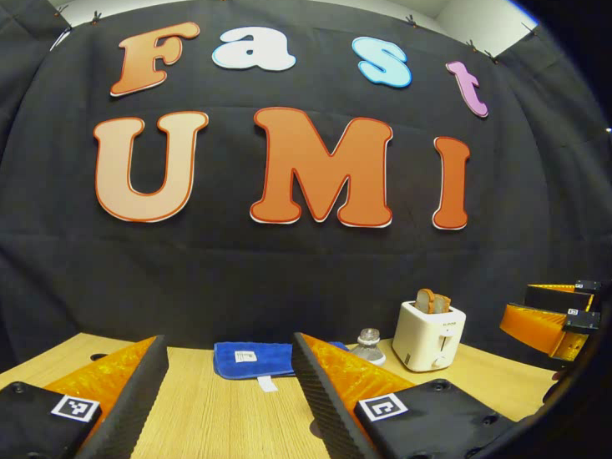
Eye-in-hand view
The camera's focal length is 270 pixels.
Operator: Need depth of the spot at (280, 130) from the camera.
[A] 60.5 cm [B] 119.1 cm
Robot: [A] 60.5 cm
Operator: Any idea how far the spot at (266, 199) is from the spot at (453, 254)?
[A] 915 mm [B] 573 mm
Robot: [B] 573 mm
